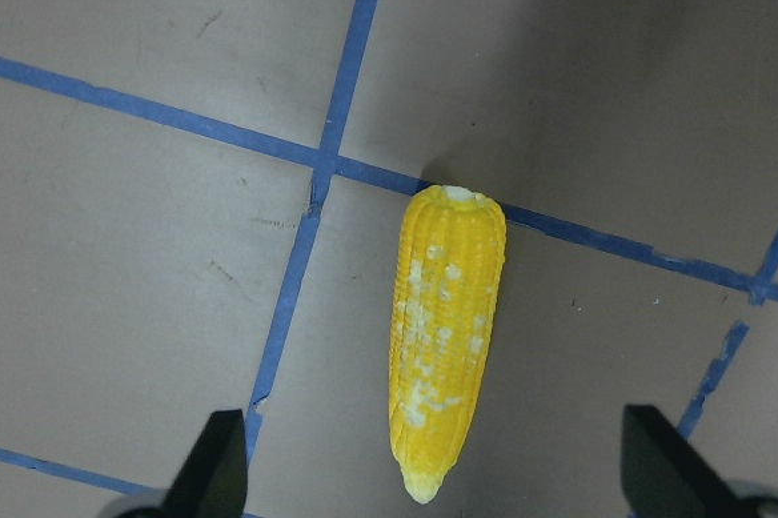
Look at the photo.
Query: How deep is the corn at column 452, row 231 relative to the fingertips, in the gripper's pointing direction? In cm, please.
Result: Roughly 10.1 cm.
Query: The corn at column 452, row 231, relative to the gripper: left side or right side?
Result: The corn at column 452, row 231? right.
